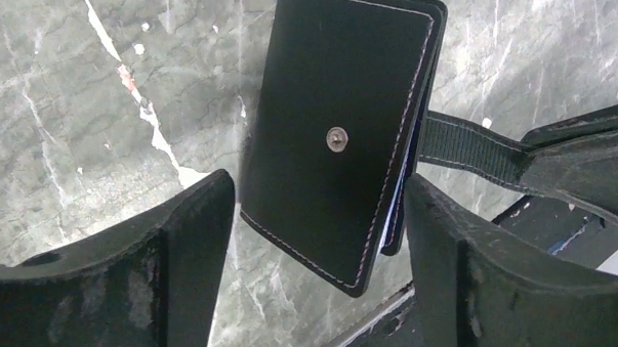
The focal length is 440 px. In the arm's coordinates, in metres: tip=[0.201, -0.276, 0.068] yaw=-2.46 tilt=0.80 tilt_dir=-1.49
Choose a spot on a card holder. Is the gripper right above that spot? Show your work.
Card holder: at (357, 41)
Spot straight below the gripper: (274, 149)
Error right in the picture ≈ 0.021 m
Error up in the picture ≈ 0.043 m
Picture right, in the arm's axes = (cos(yaw), sin(yaw)) = (cos(-2.46), sin(-2.46)) = (-0.777, -0.630)
Picture up, in the arm's axes = (-sin(yaw), cos(yaw)) = (0.630, -0.777)
Move = error right · picture right + error up · picture up = 0.021 · (-0.777, -0.630) + 0.043 · (0.630, -0.777) = (0.011, -0.047) m
Goal = tip + move = (0.201, -0.276) + (0.011, -0.047) = (0.212, -0.323) m
Distance to move = √(0.011² + (-0.047)²) = 0.048 m
Lined up (within 0.02 m)? 0.048 ≥ 0.02, so no
